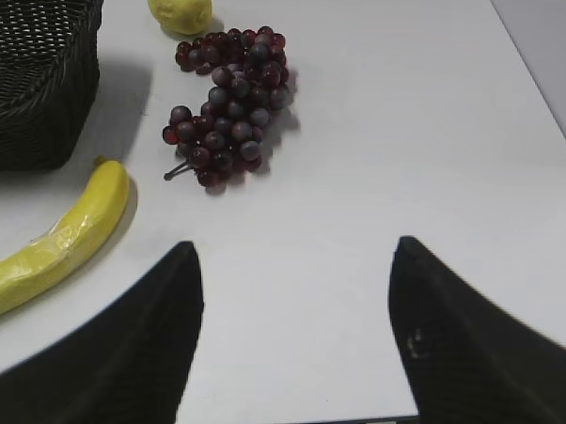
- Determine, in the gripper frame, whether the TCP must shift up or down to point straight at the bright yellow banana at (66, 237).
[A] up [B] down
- B
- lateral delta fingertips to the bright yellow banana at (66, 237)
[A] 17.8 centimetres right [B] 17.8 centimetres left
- B
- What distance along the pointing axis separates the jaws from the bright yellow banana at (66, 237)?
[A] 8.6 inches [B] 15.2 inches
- A
